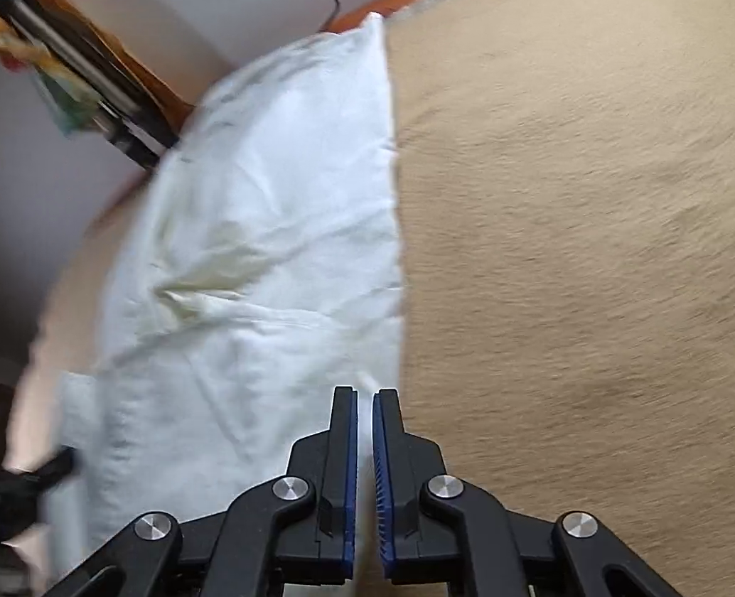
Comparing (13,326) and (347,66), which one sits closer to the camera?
(347,66)

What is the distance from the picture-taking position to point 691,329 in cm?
9.7

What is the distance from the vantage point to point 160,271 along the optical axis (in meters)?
0.268

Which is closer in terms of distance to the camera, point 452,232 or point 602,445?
point 602,445

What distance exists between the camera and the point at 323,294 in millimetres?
174

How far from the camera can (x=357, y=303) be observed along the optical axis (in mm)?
162

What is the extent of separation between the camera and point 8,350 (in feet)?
4.053

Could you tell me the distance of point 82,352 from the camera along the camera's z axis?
13.70 inches

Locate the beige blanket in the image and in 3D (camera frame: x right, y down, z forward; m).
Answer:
[637, 239], at (0.084, -0.018, 0.117)

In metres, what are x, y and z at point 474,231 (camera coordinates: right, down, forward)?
(0.039, -0.024, 0.155)

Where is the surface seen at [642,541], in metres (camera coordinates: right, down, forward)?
(0.069, 0.061, 0.081)

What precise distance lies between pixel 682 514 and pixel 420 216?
0.463ft

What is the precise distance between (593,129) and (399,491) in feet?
0.472

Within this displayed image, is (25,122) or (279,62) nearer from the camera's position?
(279,62)

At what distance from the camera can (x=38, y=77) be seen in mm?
316

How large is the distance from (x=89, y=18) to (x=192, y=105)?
0.165 m

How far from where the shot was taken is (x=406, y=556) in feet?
0.210

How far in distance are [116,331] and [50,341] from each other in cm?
30.8
